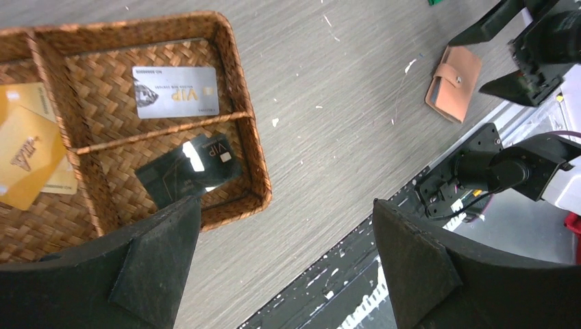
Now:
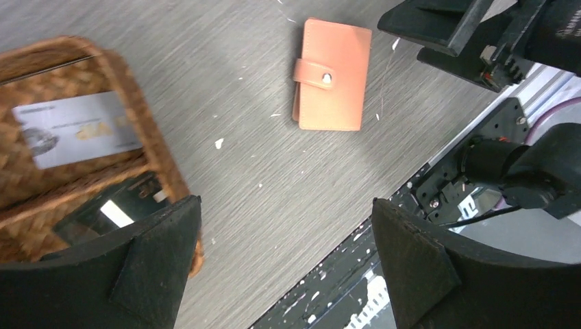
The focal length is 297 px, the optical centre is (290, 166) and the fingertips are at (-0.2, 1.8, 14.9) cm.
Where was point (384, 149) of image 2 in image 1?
[396, 148]
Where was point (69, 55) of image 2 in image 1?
[192, 31]
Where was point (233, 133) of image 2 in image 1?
[286, 116]
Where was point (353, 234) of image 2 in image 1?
[369, 218]
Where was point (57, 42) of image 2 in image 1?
[206, 14]
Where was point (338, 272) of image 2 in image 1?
[354, 252]
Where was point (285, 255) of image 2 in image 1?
[314, 228]
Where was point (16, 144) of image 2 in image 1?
[126, 95]
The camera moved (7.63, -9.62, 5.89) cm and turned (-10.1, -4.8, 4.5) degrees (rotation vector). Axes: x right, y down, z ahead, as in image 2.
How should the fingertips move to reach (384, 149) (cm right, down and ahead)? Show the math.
In image 1: (396, 148)
Lens distortion: small
With the camera's turn undone = (396, 148) rotated by (10.1, 4.8, -4.5) degrees = (425, 83)
Parallax in y = 83 - 149 = -66 px
Pixels from centre = 83 - 166 = -83 px
Depth = (focal length * move down - pixels from centre * move ahead) / parallax = (297 * (-9.62) - (-83) * 5.89) / (-66) = (-2857.14 - (-488.87)) / (-66) = -2368.27 / (-66) = 35.9 cm
Right of the camera = (x - centre x) * depth / focal length = (384 - 290) * 35.9 / 297 = 11.4 cm
Down from the camera = (y - centre y) * depth / focal length = (149 - 166) * 35.9 / 297 = -2.1 cm
From the fingertips = (right, down, depth) - fingertips = (11.4, -2.1, 35.9) - (-0.2, 1.8, 14.9) = (11.6, -3.9, 21.0) cm
Between the fingers? no
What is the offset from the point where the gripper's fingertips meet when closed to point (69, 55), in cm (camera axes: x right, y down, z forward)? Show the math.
In image 1: (192, 31)
Lens distortion: small
With the camera's turn undone = (192, 31) rotated by (10.1, 4.8, -4.5) degrees = (198, -25)
Parallax in x = 198 - 69 = 129 px
Pixels from centre = 198 - 290 = -92 px
Depth = (focal length * move right - pixels from centre * move ahead) / parallax = (297 * 7.63 - (-92) * 5.89) / 129 = (2266.11 - (-541.88)) / 129 = 2807.99 / 129 = 21.8 cm
Right of the camera ≈ -16.4 cm
Down from the camera ≈ -8.2 cm
From the fingertips = (right, down, depth) - fingertips = (-16.4, -8.2, 21.8) - (-0.2, 1.8, 14.9) = (-16.2, -10.0, 6.9) cm
Between the fingers? no
